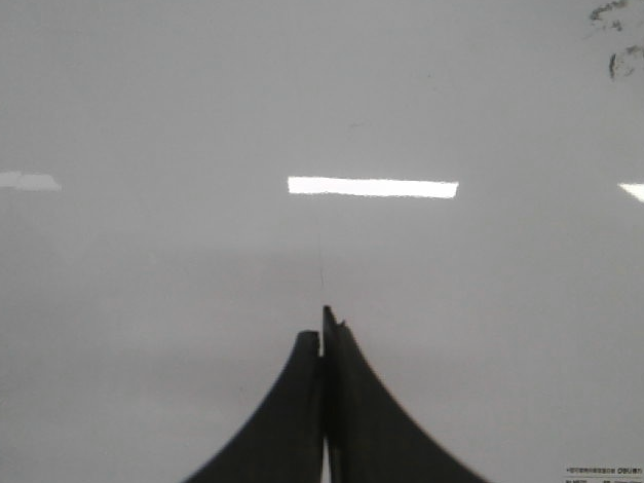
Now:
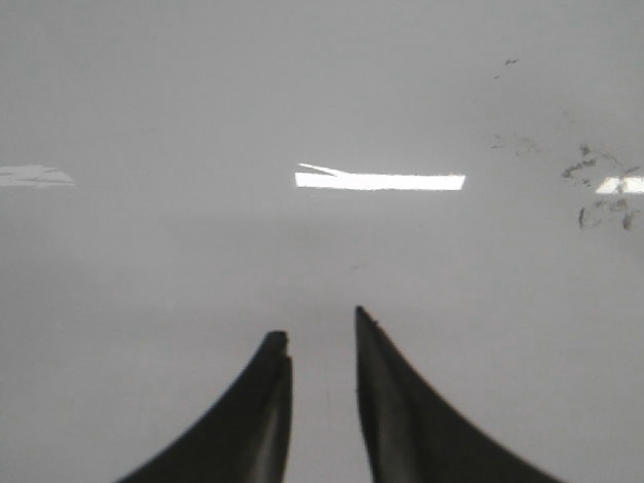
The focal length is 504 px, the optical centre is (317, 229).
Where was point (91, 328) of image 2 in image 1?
[45, 199]
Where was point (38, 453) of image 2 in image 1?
out of view
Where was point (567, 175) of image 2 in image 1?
[595, 16]
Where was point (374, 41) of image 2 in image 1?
out of view
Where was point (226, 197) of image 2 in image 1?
[203, 43]
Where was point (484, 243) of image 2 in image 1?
[502, 94]
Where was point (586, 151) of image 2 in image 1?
out of view
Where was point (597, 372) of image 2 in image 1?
[634, 243]
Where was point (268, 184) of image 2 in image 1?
[252, 27]
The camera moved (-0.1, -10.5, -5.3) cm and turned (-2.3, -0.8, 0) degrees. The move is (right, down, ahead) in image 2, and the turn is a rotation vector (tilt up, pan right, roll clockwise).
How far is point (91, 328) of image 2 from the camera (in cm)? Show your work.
Match in image 1: (45, 199)
Lens distortion: small
Corrected for the turn = (45, 199) rotated by (2.3, 0.8, 0) degrees = (53, 179)
Disparity in y = 179 - 328 = -149 px
Pixels from centre = 179 - 229 = -50 px
Depth = (focal length × move down - pixels from centre × move ahead) / disparity = (504 × (-10.5) - (-50) × (-5.3)) / (-149) = (-5292 - 265) / (-149) = -5557 / (-149) = 37.3 cm
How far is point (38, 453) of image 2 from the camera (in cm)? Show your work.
Match in image 1: out of view, so can't triangulate
Estimated depth ≈ 38.6 cm
